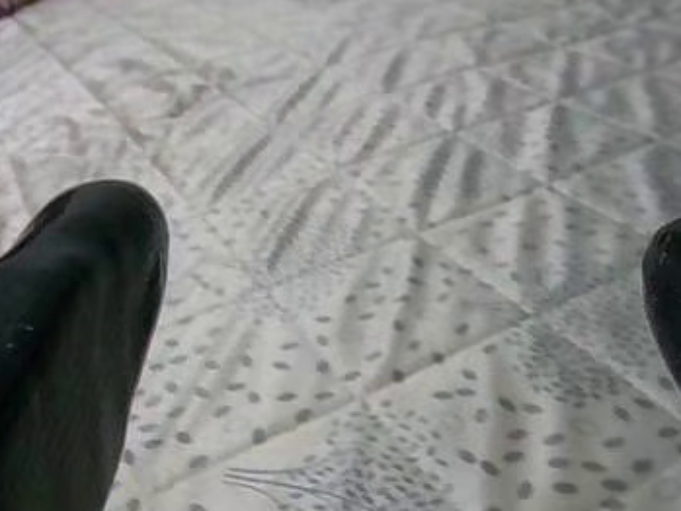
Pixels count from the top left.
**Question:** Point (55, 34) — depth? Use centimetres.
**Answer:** 95.8 cm

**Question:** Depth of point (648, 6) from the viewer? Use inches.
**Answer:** 31.2 in

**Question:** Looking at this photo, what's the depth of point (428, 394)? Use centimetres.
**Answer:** 36.6 cm

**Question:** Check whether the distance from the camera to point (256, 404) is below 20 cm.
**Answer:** no

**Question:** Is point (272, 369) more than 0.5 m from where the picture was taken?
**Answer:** no

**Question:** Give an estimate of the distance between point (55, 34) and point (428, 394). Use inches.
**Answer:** 30.8 in

